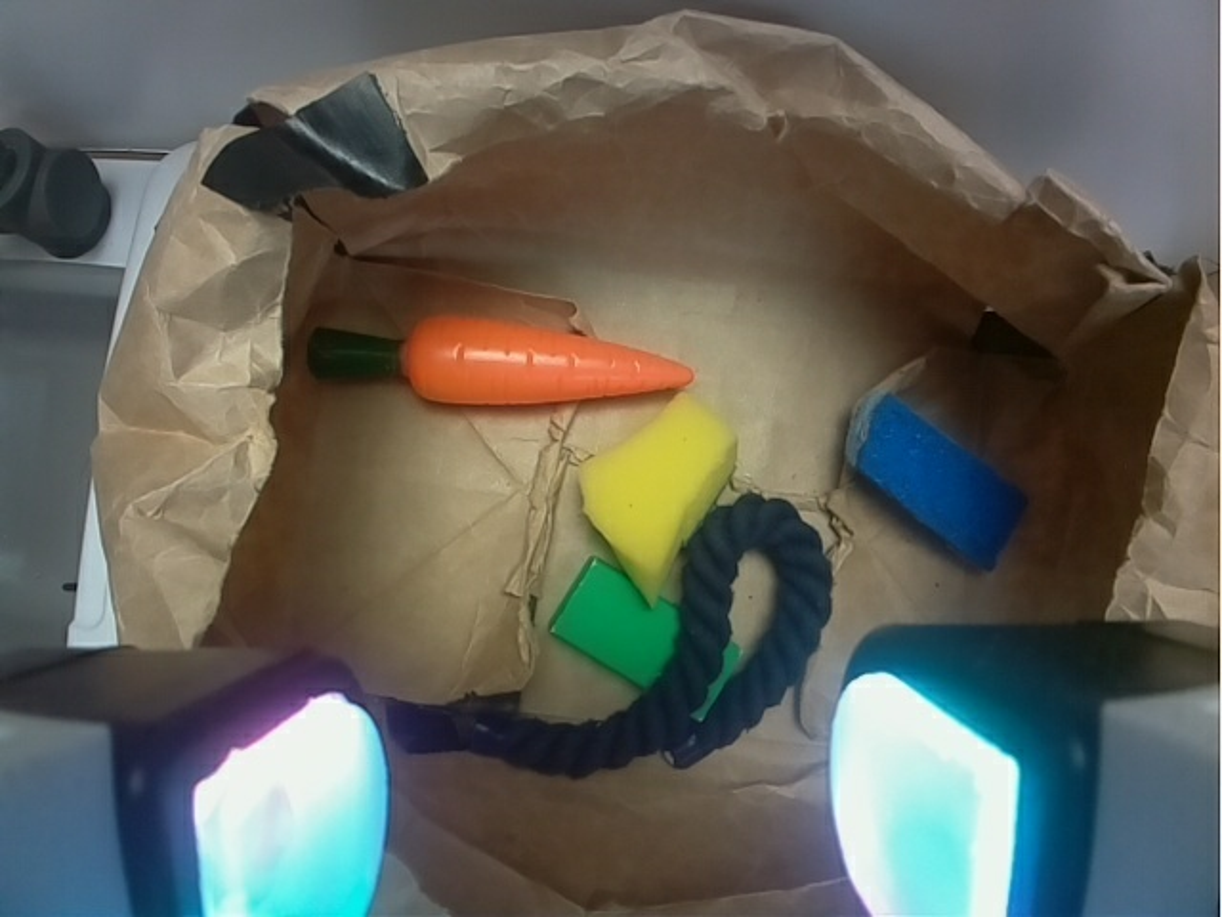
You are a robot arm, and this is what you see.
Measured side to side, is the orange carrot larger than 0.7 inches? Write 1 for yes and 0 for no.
1

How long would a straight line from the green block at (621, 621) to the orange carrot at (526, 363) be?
3.6 inches

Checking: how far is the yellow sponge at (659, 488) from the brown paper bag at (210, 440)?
4.9 inches

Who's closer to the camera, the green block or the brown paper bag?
The brown paper bag

